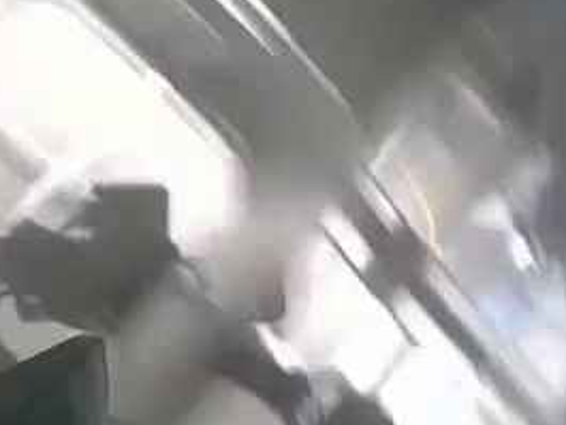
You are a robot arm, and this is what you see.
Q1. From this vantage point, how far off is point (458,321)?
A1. Roughly 31.0 cm.

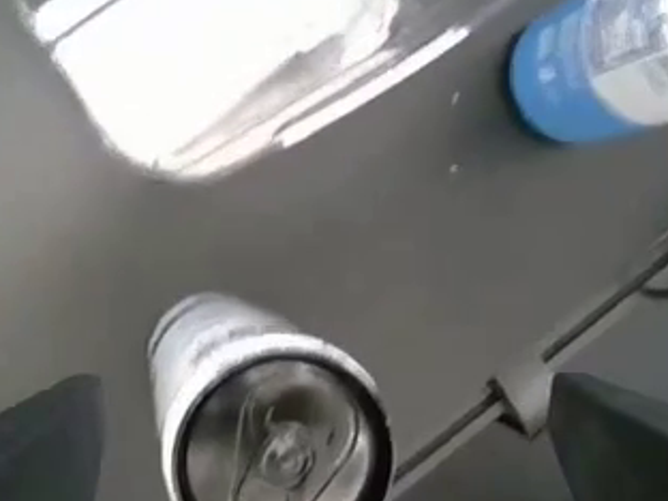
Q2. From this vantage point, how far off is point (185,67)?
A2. Roughly 31.1 cm.

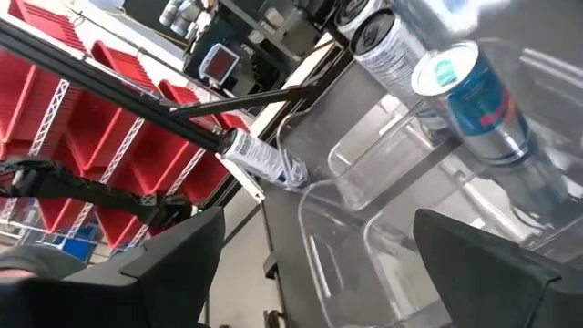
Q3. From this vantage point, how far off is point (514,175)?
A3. Roughly 29.0 cm.

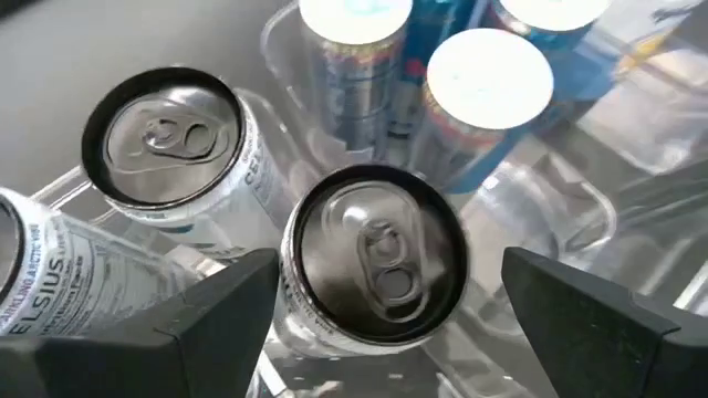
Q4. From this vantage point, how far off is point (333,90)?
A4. Roughly 20.4 cm.

